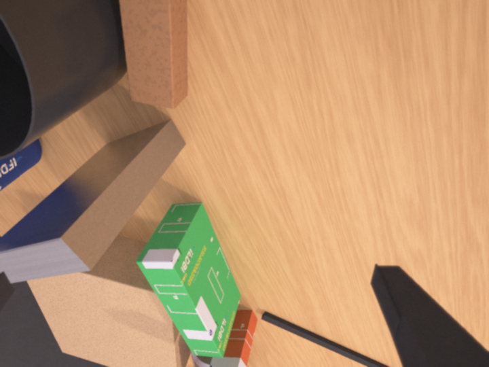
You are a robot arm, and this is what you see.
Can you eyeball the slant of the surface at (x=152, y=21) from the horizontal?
approximately 0°
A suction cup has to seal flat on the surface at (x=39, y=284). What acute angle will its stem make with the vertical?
approximately 0°
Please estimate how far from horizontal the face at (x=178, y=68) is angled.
approximately 90°
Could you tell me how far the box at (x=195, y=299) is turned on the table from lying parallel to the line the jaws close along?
approximately 76°
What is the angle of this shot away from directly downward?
approximately 39°
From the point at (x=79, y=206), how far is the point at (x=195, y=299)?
approximately 0.148 m
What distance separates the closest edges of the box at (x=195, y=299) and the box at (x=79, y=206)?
approximately 0.056 m
